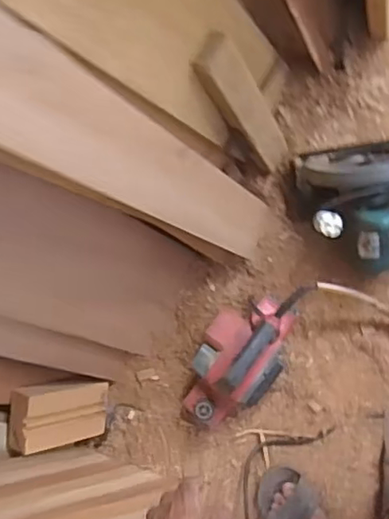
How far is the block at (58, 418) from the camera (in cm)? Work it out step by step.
Opposite edges: (8, 426), (106, 414)
True size ≈ 18.9 cm
Size in pixels = √((106 − 8)² + (426 − 414)²) = 99 px
Focal length ≈ 590 px
Depth = focal length × true size ÷ size in pixels = 590 × 18.9 ÷ 99 = 112.6 cm
